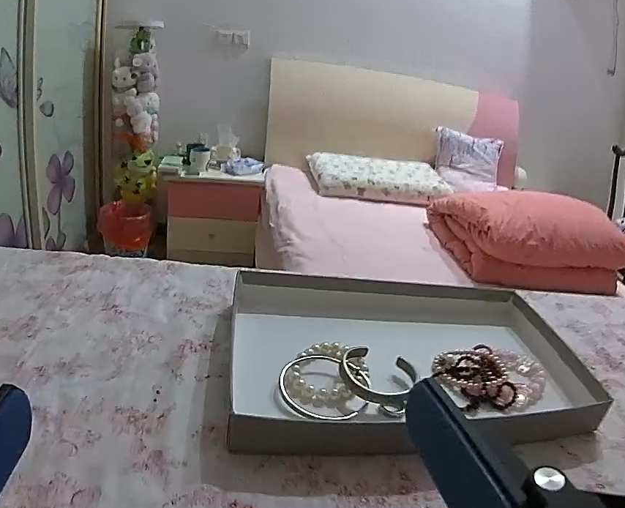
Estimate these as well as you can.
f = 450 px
**Between the spot at pixel column 126, row 282 and the spot at pixel column 139, row 67, how much farther out is the latter?**
Around 4.7 ft.

**How far away does the spot at pixel column 102, row 252 sit from the point where this was shot?**
Around 6.9 ft.

**Ranking the spot at pixel column 133, row 39 and the spot at pixel column 482, row 42 by distance from the camera, which comes out farther?**
The spot at pixel column 482, row 42.

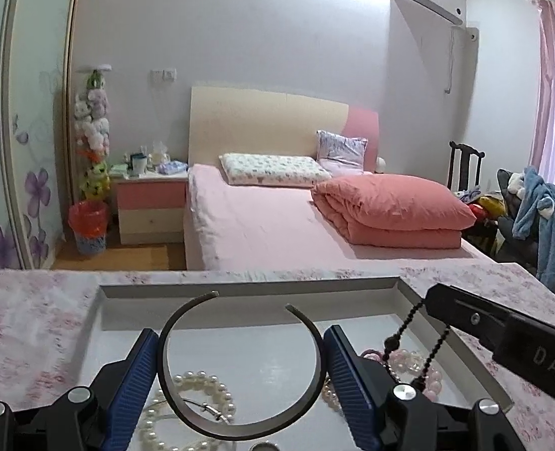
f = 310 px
**Between the spot at pixel column 228, row 200 and the spot at pixel column 370, row 132, how much farther out is the latter?**
Around 2.8 ft.

**How far away does the spot at pixel column 369, row 23 sit from the point where this was shot?**
Around 7.0 ft.

**Ranking the spot at pixel column 179, row 120 and the spot at pixel column 429, row 148 by distance from the camera, which comes out farther?**
The spot at pixel column 429, row 148.

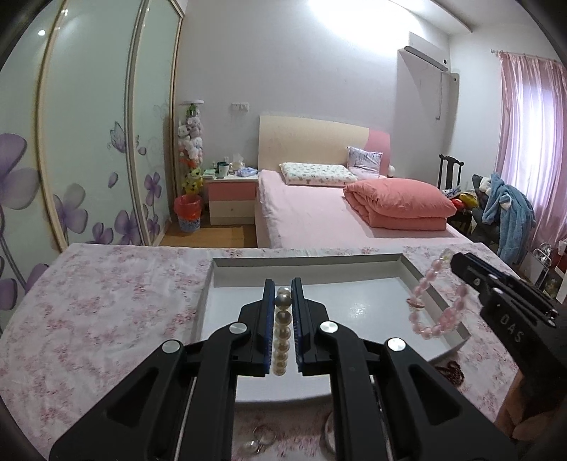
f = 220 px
**Between the spot at pixel column 191, row 335 and the spot at pixel column 161, row 178, how much farther out is the latter?**
Around 5.0 ft.

**How far away does the spot at pixel column 168, row 208 sit from the point where this was shot?**
Around 6.4 ft.

**Ranking the spot at pixel column 228, row 256 and the spot at pixel column 229, row 361 by distance from the camera, which comes out farther?**
The spot at pixel column 228, row 256.

